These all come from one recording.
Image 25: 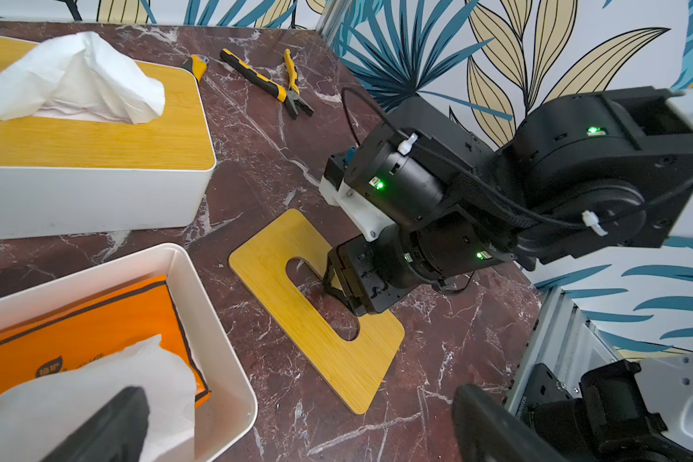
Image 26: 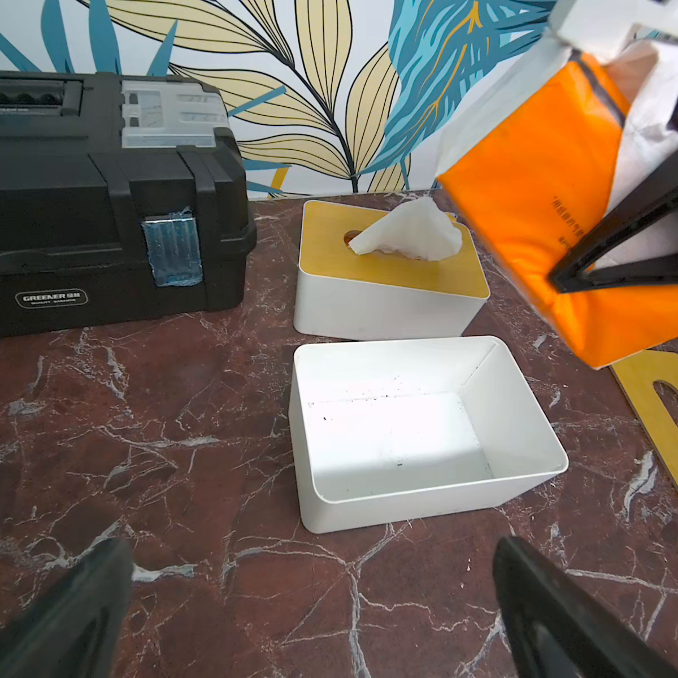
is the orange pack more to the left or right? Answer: right
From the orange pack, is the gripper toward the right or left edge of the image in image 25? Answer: right
